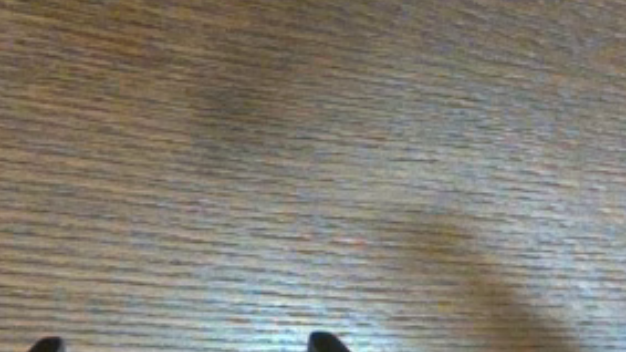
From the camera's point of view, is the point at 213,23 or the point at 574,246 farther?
the point at 574,246

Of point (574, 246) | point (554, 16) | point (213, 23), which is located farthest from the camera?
point (574, 246)

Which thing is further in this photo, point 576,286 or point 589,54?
point 576,286

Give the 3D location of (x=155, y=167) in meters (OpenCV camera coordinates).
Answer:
(-0.027, -0.002, 0.122)

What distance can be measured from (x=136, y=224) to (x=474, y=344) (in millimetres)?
80

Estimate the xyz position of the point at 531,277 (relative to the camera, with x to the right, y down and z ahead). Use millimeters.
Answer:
(45, 21, 162)

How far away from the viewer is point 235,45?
0.119 meters

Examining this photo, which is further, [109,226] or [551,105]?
[551,105]

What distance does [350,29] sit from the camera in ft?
0.413

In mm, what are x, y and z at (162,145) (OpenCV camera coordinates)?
(-26, -5, 121)

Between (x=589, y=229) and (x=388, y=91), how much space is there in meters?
0.058

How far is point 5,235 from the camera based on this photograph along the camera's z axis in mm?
117

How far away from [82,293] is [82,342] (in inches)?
0.40

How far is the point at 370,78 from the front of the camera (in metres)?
0.131

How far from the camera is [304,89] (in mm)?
127

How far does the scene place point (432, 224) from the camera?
148 mm

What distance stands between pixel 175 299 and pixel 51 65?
5.0 centimetres

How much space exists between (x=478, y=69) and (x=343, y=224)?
3.8 cm

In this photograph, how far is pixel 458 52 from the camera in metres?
0.135

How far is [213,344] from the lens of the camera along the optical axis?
140mm

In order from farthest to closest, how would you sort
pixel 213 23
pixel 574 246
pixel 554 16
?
pixel 574 246 > pixel 554 16 > pixel 213 23

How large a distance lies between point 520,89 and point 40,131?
0.089 metres

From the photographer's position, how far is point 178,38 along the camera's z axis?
0.379ft
